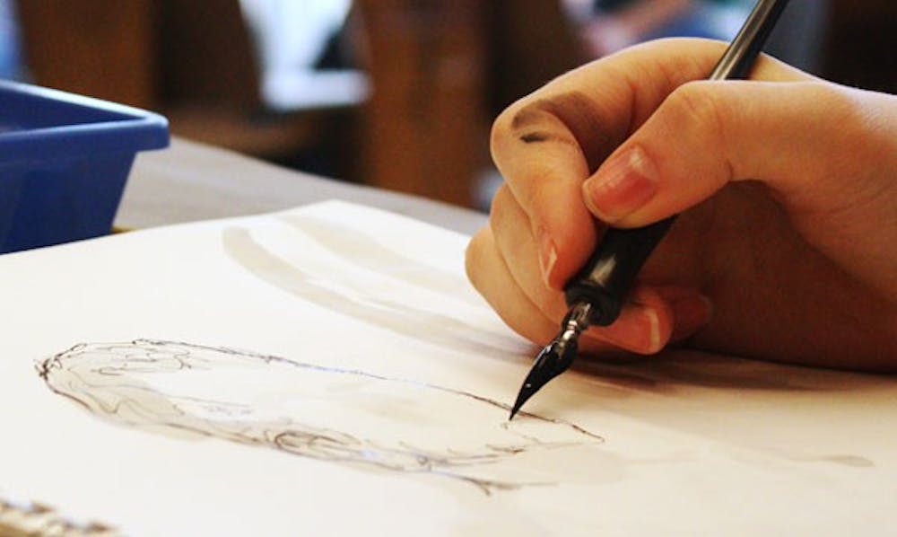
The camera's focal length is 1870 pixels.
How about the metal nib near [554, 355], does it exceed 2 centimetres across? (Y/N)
N.
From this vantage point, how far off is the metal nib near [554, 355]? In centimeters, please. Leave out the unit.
37.1
